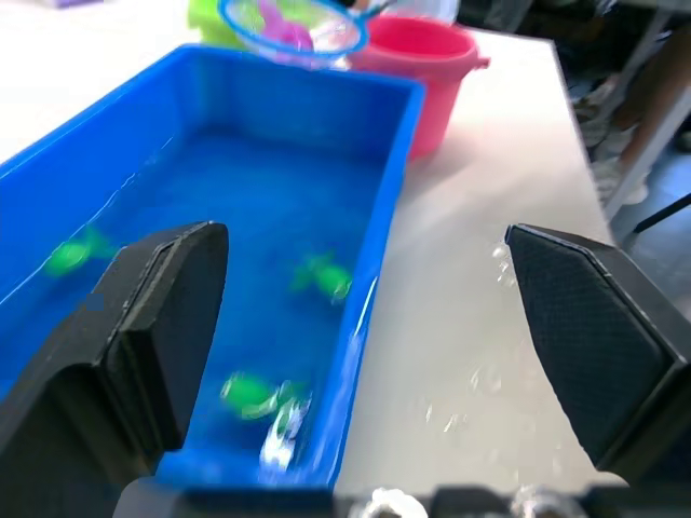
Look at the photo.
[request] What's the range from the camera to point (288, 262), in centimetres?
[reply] 24.5 cm
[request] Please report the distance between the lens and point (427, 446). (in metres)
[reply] 0.190 m
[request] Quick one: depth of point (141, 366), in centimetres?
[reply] 5.9 cm
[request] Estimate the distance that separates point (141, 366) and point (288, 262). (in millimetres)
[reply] 186 mm
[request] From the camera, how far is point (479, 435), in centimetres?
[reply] 19.6 cm
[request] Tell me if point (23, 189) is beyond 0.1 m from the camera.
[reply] yes
